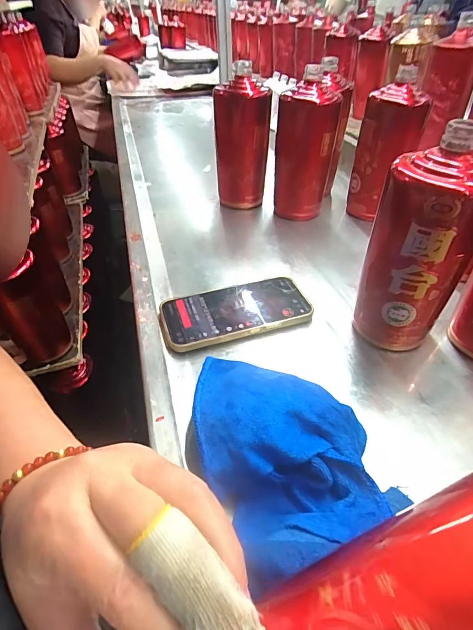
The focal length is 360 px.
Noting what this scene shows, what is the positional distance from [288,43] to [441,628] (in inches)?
48.94

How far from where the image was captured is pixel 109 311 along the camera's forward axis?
1115 millimetres

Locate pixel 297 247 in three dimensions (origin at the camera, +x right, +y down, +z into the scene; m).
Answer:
(0.084, -0.094, 0.500)

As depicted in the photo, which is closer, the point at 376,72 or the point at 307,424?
the point at 307,424

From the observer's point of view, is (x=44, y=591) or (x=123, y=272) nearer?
(x=44, y=591)

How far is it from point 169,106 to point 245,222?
835 mm

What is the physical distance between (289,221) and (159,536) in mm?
501

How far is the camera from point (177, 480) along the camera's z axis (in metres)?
0.157

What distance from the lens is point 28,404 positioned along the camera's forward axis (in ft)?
0.828

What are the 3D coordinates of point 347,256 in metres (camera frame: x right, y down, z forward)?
(0.147, -0.077, 0.479)

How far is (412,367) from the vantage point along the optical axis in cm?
34.6

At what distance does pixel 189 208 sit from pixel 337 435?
4.673ft

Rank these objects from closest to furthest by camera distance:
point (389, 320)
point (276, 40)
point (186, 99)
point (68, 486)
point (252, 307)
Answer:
point (68, 486) < point (389, 320) < point (252, 307) < point (276, 40) < point (186, 99)

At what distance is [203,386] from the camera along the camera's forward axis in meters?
0.300

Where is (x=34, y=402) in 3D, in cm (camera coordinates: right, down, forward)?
(-14.5, 6.3, 26.1)

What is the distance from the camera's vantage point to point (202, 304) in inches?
15.90

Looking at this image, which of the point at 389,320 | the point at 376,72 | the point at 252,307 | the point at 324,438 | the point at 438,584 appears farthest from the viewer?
the point at 376,72

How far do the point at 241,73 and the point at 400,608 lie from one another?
57.2cm

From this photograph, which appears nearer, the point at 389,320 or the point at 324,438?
the point at 324,438

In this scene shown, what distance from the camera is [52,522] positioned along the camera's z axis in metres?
0.139

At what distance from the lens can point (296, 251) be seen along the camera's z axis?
1.619ft

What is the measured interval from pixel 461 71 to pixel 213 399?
2.047ft

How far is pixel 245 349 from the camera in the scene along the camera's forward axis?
37.9cm
